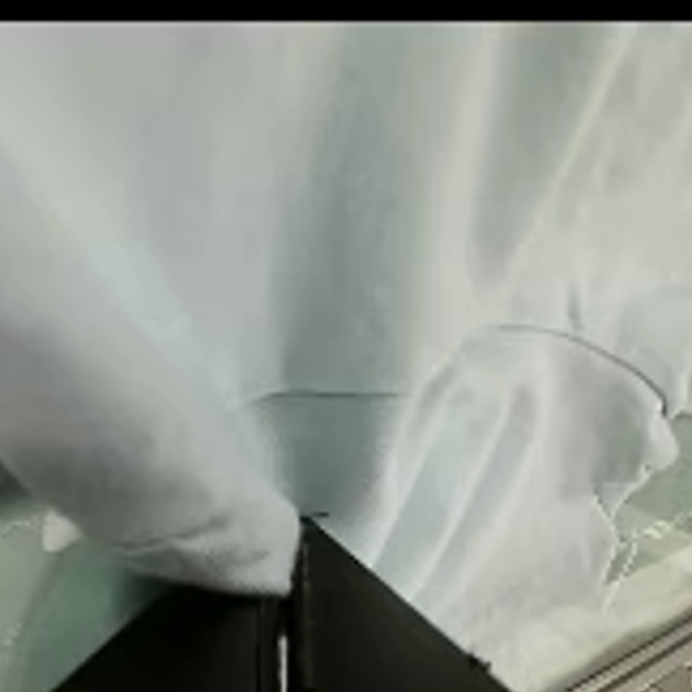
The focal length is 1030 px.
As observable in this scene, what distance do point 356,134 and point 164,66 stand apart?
0.038 meters

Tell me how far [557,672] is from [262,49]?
29.1 cm

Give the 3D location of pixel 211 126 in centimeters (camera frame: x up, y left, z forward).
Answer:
(2.9, 1.8, 13.6)

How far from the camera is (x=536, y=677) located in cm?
35.2

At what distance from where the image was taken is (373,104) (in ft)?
0.506

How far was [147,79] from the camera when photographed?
12.6 cm

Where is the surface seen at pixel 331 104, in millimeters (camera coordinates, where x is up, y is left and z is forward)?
(35, 2, 149)

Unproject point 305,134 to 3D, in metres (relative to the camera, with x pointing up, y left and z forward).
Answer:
(0.030, 0.006, 0.149)

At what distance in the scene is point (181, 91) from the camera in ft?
0.427

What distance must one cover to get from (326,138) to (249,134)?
0.048ft

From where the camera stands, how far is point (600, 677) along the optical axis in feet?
1.297

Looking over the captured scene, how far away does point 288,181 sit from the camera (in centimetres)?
15.2

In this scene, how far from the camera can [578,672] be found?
0.383 m

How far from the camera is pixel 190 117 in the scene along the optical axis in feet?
0.437

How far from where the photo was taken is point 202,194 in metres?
0.142
